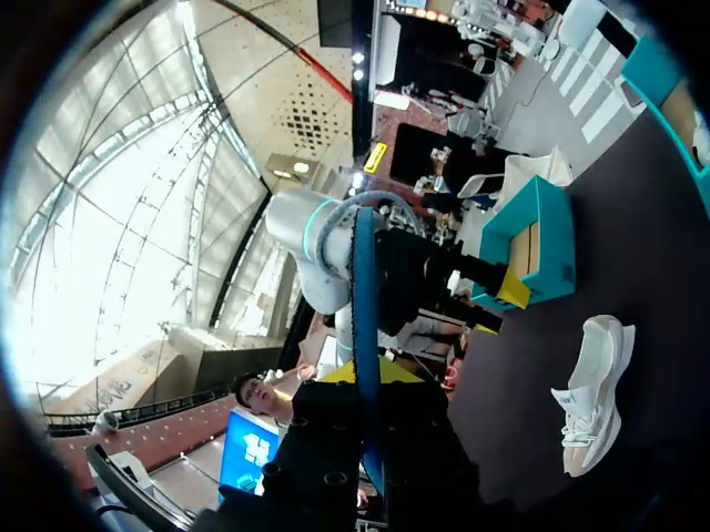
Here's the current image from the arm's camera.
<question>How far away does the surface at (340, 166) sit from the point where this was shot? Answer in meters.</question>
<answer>6.27</answer>
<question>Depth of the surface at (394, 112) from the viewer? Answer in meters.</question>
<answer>4.94</answer>
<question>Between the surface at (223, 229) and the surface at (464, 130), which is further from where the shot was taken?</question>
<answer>surface at (223, 229)</answer>
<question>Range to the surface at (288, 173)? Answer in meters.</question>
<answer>5.80</answer>
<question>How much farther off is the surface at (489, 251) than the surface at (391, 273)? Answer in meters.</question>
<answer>0.54</answer>
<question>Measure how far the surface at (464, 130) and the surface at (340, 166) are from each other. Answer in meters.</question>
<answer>3.97</answer>
